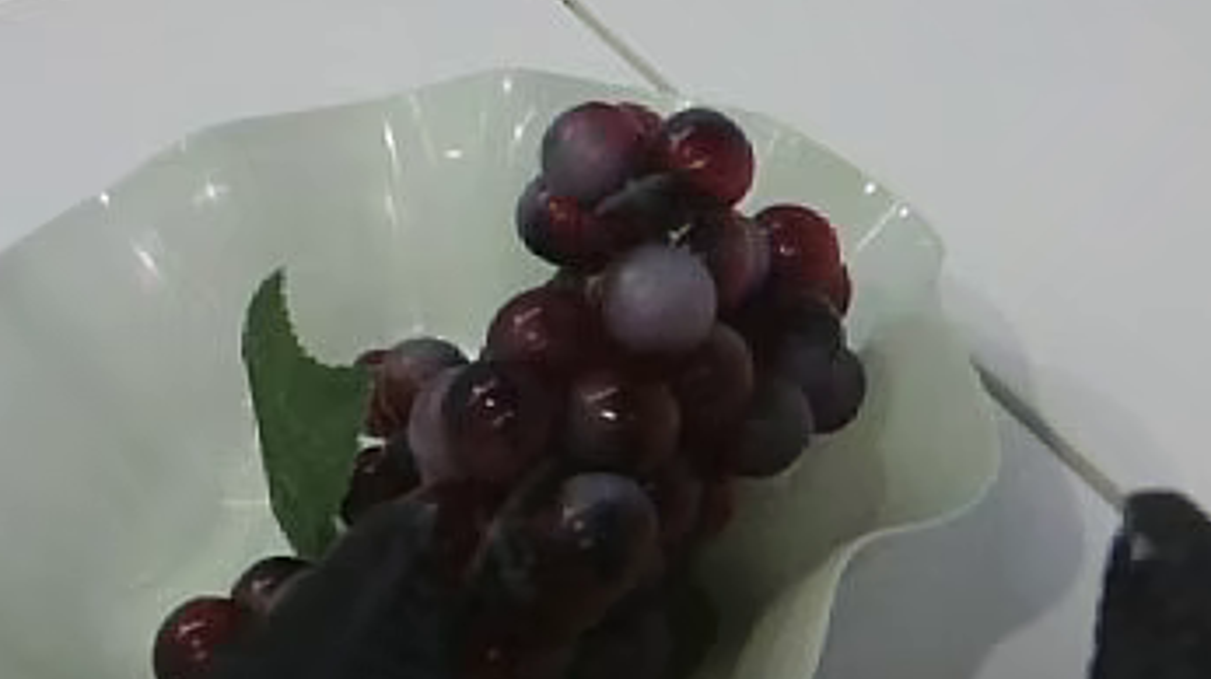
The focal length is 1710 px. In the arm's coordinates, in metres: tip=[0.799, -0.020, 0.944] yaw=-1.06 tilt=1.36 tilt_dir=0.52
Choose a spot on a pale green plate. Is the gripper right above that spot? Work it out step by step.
Pale green plate: at (8, 428)
Spot straight below the gripper: below the image
Error right in the image ≈ -0.157 m
Error up in the image ≈ 0.181 m
Image right, in the arm's axes = (cos(yaw), sin(yaw)) = (cos(-1.06), sin(-1.06)) = (0.489, -0.872)
Image up, in the arm's axes = (-sin(yaw), cos(yaw)) = (0.872, 0.489)
Move = error right × image right + error up × image up = -0.157 × (0.489, -0.872) + 0.181 × (0.872, 0.489) = (0.081, 0.225) m
Goal = tip + move = (0.799, -0.020) + (0.081, 0.225) = (0.880, 0.205) m
Length of the move = √(0.081² + 0.225²) = 0.239 m
Lined up (within 0.02 m)? 0.239 ≥ 0.02, so no
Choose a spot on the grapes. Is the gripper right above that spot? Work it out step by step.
Grapes: at (617, 362)
Spot straight below the gripper: below the image
Error right in the image ≈ -0.023 m
Error up in the image ≈ 0.122 m
Image right, in the arm's axes = (cos(yaw), sin(yaw)) = (cos(-1.06), sin(-1.06)) = (0.489, -0.872)
Image up, in the arm's axes = (-sin(yaw), cos(yaw)) = (0.872, 0.489)
Move = error right × image right + error up × image up = -0.023 × (0.489, -0.872) + 0.122 × (0.872, 0.489) = (0.095, 0.080) m
Goal = tip + move = (0.799, -0.020) + (0.095, 0.080) = (0.894, 0.060) m
Length of the move = √(0.095² + 0.080²) = 0.124 m
Lined up (within 0.02 m)? 0.124 ≥ 0.02, so no
